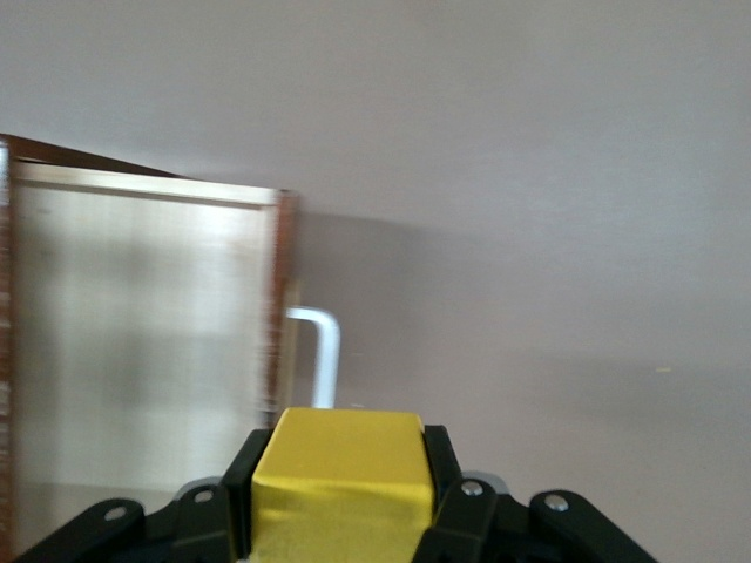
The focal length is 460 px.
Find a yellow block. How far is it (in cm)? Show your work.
Position in the image: (343, 483)
Edge pixels: (251, 485), (432, 485)
Apparent size = 432 - 251 = 181 px
Physical size ≈ 4.7 cm
Depth = focal length × physical size / apparent size = 460 × 4.7 / 181 = 11.9 cm
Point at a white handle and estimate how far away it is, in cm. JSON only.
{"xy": [330, 334], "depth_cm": 32.2}
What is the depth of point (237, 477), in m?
0.124
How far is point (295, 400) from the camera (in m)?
0.471
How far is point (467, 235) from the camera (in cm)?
44.6
